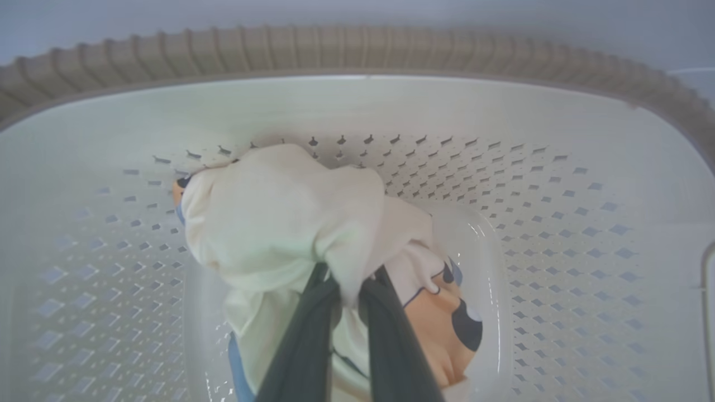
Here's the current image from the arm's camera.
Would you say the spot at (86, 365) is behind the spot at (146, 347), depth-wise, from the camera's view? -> No.
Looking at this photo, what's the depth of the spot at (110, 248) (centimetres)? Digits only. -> 15.0
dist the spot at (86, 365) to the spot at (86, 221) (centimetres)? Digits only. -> 7.3
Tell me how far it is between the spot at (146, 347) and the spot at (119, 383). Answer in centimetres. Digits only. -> 2.4
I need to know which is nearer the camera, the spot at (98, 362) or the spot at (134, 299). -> spot at (98, 362)
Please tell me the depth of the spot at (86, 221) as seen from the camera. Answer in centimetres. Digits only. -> 13.5
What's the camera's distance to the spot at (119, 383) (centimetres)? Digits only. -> 14.9
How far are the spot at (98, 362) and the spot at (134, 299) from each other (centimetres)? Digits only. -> 3.7
